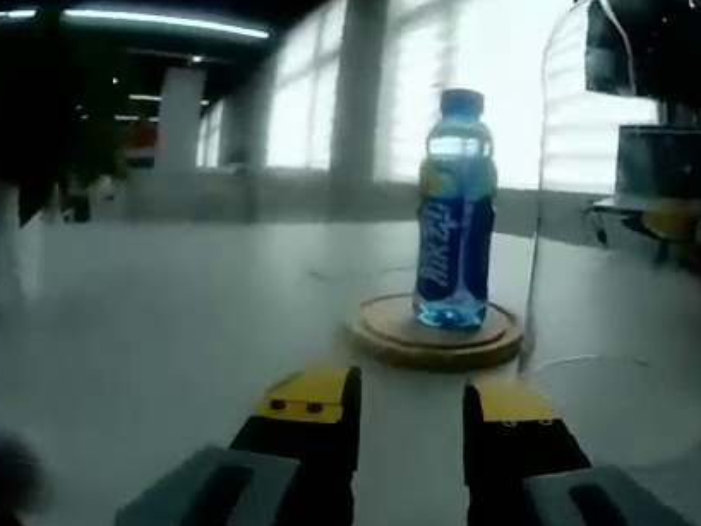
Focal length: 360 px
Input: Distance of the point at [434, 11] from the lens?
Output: 74.6 inches
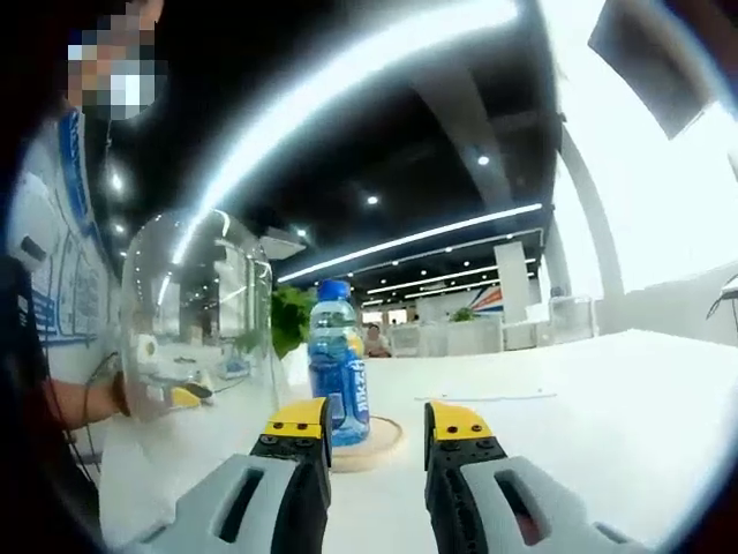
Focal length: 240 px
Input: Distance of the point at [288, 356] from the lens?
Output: 26.2 inches
